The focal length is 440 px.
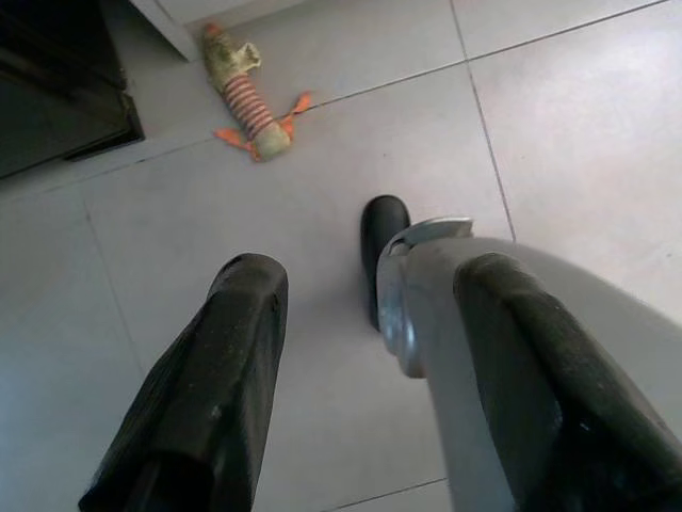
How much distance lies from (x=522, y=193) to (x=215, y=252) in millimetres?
439

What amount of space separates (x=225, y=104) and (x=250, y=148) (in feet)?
0.234

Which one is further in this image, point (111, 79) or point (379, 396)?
point (379, 396)

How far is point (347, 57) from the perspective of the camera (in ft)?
1.930

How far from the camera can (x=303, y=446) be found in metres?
0.631

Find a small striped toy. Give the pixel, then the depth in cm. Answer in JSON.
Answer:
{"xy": [252, 101], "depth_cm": 56.6}

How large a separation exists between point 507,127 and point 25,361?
2.531ft

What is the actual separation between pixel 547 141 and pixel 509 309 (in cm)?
60.4

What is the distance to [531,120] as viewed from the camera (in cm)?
59.5

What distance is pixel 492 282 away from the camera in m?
0.085

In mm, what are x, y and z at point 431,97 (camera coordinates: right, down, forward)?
(119, -216, 592)

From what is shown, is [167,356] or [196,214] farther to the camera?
[196,214]

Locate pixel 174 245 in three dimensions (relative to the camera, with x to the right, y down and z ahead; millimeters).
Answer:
(-242, -13, 617)

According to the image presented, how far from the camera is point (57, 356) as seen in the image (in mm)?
634

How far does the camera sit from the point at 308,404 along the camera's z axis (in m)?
0.626

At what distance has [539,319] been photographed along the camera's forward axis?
0.070m

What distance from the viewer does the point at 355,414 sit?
627mm

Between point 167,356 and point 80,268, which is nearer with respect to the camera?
point 167,356
